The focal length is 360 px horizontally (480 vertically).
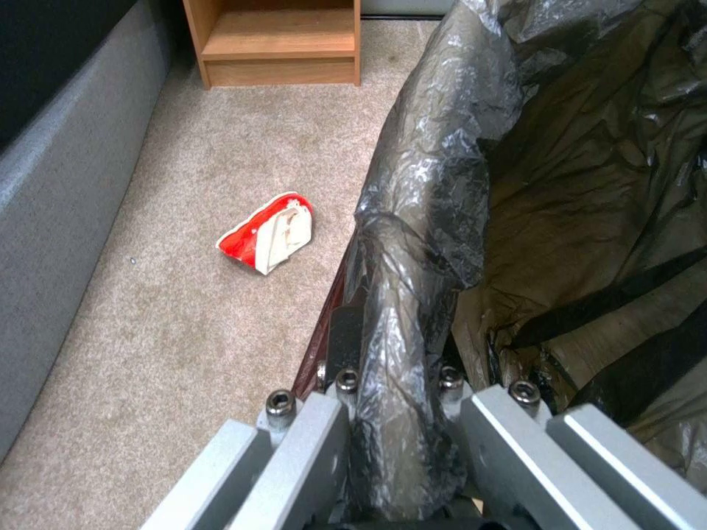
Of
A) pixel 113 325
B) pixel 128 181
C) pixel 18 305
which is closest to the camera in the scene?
pixel 18 305

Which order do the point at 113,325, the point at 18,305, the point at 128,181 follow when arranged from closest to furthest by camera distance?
1. the point at 18,305
2. the point at 113,325
3. the point at 128,181

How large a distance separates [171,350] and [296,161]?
37.1 centimetres

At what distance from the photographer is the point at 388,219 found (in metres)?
0.12

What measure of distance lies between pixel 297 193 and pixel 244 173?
0.12 m

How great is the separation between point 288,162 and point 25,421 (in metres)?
0.51

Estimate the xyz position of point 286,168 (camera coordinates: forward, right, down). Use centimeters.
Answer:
(73.6, -13.2, -15.0)

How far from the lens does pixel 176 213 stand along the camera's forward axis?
661 mm

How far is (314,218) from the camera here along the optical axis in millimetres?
666

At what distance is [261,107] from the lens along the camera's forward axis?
0.84m

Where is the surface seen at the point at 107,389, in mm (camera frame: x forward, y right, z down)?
(481, -326, 124)

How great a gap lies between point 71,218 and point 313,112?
0.50 m

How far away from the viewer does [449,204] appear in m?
0.12

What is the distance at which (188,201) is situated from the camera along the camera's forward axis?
2.230ft

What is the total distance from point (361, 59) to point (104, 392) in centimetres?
81.1

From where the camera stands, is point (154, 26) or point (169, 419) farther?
point (154, 26)

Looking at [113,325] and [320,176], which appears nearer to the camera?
[113,325]

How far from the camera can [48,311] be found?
0.47 m

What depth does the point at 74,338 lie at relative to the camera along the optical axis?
0.52 metres

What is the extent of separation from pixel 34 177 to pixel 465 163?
0.55 m

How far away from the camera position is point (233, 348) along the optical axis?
0.52 metres

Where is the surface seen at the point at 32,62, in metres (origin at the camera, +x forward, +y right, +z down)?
(0.466, -0.412, -0.198)

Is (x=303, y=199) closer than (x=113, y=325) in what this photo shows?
No
